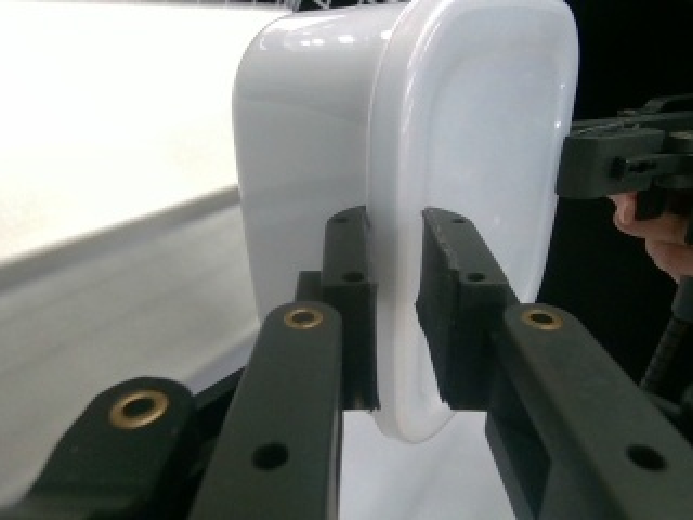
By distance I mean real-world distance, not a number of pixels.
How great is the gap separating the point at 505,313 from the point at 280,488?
0.047 m

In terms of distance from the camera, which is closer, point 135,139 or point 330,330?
point 330,330

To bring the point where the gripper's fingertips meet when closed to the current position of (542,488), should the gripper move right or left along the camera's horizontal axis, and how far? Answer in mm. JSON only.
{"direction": "right", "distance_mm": 18}

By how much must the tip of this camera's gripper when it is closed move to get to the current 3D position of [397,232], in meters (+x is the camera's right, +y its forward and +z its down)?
(0.004, 0.010, -0.002)

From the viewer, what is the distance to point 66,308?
0.336m

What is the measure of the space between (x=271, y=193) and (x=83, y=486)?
117 millimetres

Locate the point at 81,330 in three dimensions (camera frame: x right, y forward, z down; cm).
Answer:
(-18.4, 33.1, 4.9)

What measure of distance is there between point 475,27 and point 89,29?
0.601m

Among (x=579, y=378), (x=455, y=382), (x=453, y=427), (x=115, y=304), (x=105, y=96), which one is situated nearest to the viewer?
(x=579, y=378)

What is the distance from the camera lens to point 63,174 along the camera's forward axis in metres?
0.413

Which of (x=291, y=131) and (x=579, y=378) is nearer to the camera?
(x=579, y=378)

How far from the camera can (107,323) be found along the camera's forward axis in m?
0.342

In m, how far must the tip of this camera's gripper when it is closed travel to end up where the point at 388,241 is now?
0.012

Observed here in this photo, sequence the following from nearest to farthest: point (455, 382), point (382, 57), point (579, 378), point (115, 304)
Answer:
point (579, 378) < point (455, 382) < point (382, 57) < point (115, 304)

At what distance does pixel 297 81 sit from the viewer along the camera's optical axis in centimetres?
13.7

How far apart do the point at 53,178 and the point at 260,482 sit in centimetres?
44.0

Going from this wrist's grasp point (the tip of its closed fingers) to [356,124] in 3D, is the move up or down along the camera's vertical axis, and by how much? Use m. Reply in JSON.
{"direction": "up", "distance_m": 0.030}

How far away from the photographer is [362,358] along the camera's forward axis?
3.22 inches

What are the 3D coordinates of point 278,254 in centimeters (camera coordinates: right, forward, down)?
(-2.4, 16.5, -0.2)

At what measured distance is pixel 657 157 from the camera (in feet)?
0.578

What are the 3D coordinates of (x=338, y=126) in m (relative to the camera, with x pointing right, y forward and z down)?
(-0.002, 0.125, -0.035)

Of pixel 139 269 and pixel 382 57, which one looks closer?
pixel 382 57

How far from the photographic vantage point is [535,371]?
62 millimetres

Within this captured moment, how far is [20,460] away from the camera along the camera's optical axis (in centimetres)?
27.0

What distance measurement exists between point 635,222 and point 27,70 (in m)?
0.556

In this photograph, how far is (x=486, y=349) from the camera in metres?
0.082

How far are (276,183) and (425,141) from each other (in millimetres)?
56
